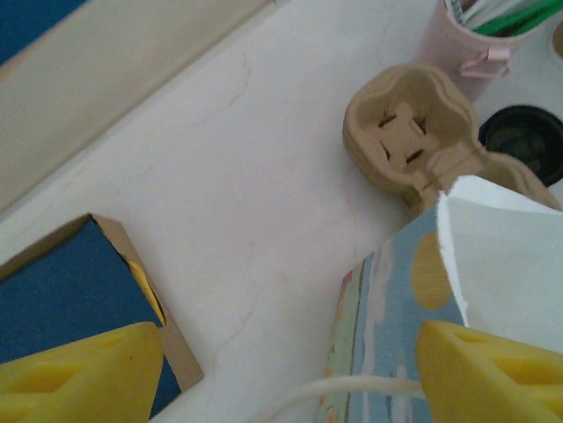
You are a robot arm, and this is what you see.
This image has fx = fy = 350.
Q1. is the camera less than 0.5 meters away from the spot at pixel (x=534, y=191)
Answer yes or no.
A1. yes

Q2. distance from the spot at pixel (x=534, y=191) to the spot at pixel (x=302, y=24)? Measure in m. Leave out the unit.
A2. 0.335

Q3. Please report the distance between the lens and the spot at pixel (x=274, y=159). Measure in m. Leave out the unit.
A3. 0.412

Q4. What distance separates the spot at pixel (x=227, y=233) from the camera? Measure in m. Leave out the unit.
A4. 0.398

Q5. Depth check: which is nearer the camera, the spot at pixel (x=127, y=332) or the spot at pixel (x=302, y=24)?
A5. spot at pixel (x=127, y=332)

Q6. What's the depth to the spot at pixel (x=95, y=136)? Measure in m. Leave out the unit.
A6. 0.450

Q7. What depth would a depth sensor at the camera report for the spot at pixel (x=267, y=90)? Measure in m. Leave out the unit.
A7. 0.433

